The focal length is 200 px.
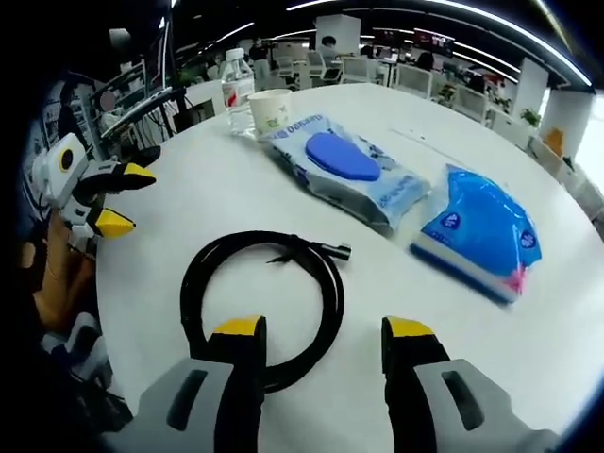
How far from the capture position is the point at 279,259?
162 millimetres

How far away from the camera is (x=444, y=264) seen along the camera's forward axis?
0.498 ft

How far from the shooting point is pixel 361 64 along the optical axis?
2.04 meters

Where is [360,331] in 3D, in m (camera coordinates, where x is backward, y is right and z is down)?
(-0.127, 0.030, 0.073)

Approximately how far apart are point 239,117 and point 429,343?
0.41m

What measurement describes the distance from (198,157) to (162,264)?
23.0 centimetres

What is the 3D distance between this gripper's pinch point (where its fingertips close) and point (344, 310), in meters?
0.01

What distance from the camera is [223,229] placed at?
19.0cm

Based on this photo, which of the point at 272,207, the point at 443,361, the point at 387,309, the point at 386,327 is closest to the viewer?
the point at 443,361

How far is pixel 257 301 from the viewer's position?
0.14 meters

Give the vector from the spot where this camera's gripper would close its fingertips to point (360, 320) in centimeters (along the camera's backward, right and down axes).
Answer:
(-0.5, 1.8, 1.1)

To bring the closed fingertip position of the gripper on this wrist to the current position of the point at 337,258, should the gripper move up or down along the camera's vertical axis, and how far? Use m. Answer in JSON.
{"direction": "up", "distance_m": 0.031}

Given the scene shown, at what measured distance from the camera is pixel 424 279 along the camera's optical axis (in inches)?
5.97

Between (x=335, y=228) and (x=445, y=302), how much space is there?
123 mm

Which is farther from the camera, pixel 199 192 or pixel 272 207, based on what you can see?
pixel 199 192

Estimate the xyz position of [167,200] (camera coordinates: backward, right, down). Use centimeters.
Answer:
(-22.5, -21.8, -4.1)

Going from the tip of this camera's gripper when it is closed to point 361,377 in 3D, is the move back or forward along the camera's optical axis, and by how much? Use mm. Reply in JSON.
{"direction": "back", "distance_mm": 23}

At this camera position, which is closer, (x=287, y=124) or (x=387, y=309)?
(x=387, y=309)

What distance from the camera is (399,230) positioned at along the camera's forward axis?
187 millimetres

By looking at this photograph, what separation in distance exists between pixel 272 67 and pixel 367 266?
15.187 ft

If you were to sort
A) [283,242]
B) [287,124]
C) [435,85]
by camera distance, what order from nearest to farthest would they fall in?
[283,242]
[287,124]
[435,85]

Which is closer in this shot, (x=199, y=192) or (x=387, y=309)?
(x=387, y=309)

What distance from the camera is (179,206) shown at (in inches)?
8.50

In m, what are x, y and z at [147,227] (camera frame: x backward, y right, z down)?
(-0.192, -0.226, -0.002)

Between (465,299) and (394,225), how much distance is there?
0.326 ft

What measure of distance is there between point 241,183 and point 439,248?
0.23 metres

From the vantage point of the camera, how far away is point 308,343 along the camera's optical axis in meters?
0.12
